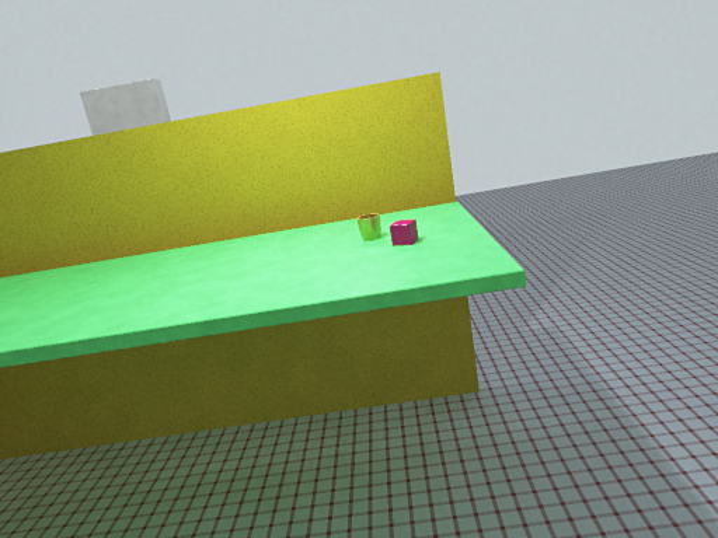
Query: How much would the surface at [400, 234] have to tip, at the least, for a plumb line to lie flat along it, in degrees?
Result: 0 deg
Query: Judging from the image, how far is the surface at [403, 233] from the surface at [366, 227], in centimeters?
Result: 12.1 centimeters
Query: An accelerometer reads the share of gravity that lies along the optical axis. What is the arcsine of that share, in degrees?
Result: 16 deg
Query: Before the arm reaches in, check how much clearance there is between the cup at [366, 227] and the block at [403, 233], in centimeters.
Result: 6.1 centimeters
